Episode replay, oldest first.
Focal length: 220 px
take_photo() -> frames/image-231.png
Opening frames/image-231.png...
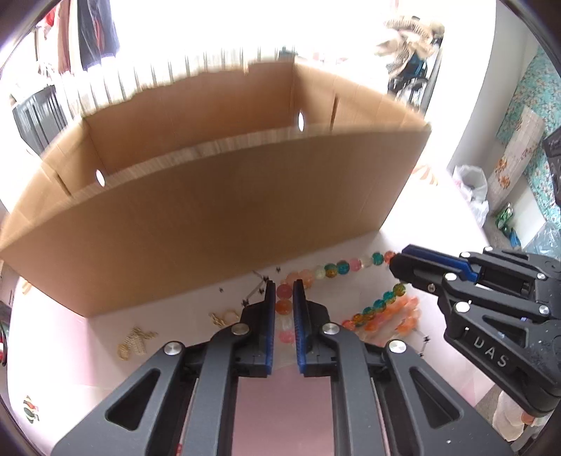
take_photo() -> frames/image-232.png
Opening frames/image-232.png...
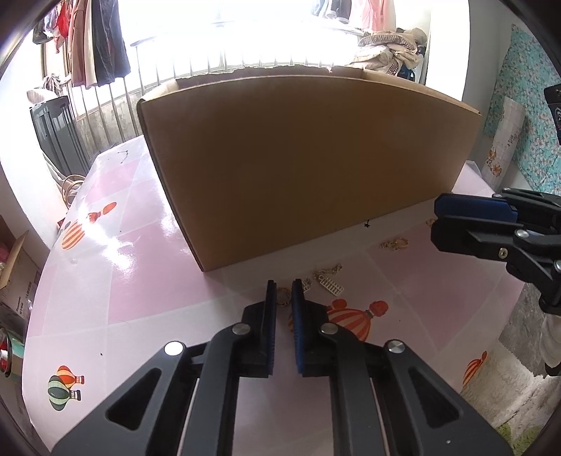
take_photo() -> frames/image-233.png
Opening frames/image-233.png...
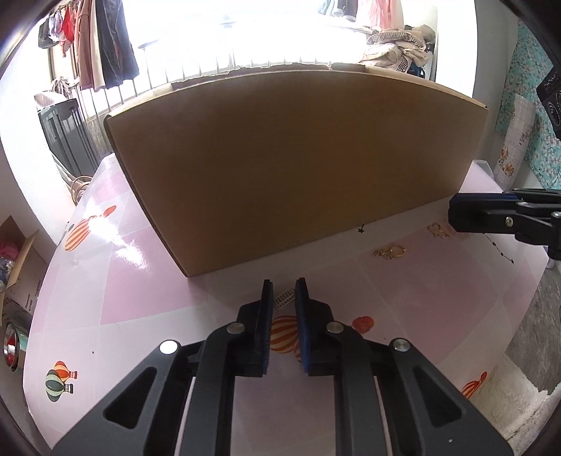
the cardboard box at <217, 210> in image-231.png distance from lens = 9.5 cm
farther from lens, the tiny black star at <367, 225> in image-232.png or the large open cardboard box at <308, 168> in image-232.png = The tiny black star
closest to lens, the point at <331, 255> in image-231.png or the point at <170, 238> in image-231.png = The point at <170, 238> in image-231.png
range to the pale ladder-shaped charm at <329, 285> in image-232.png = 13.0 cm
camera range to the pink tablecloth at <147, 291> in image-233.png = 12.9 cm
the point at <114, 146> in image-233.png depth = 6.3 cm
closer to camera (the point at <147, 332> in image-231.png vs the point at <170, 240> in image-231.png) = The point at <170, 240> in image-231.png
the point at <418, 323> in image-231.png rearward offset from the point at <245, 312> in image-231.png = 4.5 cm
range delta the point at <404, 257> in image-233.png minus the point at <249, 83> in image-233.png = 6.9 cm
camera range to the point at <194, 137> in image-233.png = 7.5 cm
